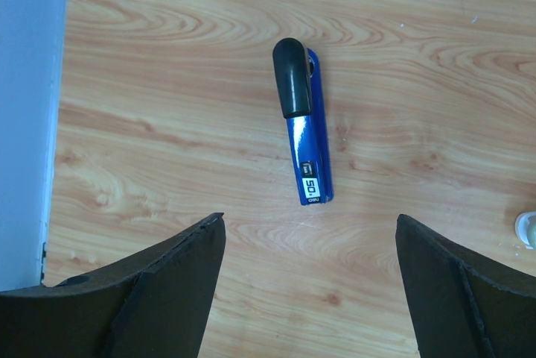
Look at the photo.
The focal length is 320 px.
Based on the photo, the length of the blue stapler is estimated at 0.140 metres.
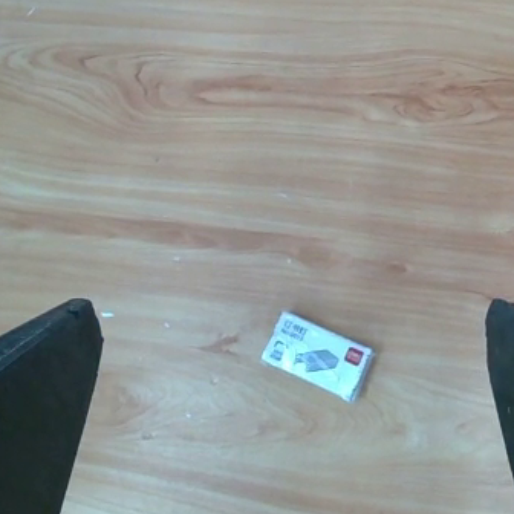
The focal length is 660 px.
Based on the photo, the length of the white box is estimated at 0.055 metres.
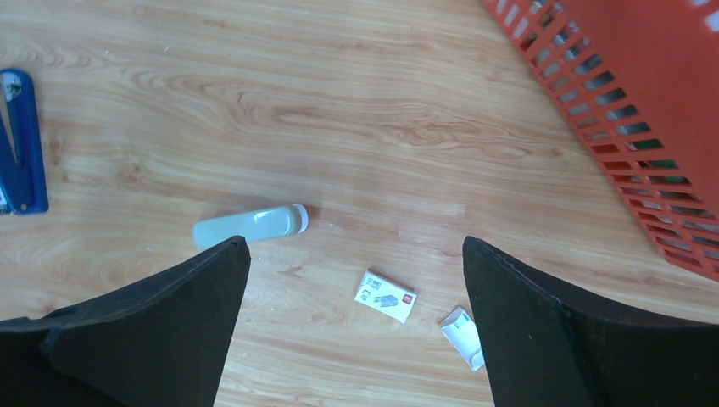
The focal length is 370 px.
Based on the photo, the length of the small printed box @ (382,296) is estimated at 0.054 metres.
